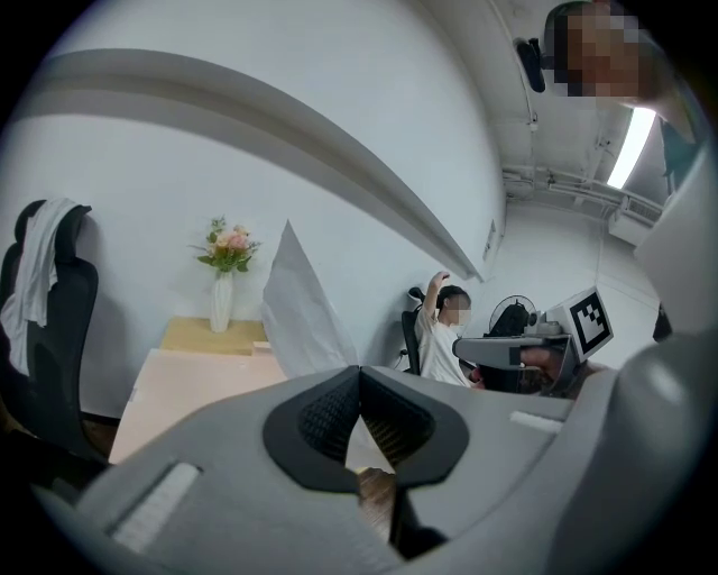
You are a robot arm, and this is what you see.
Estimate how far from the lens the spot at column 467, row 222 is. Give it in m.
About 1.252 m.
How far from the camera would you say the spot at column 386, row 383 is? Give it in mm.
Looks like 82 mm.
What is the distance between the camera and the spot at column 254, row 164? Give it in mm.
The spot at column 254, row 164 sits about 435 mm away.
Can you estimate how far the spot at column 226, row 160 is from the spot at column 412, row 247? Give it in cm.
Just about 108.6 cm.
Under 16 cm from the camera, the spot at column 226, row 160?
no
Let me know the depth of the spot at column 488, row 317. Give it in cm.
Maybe 234.8 cm.
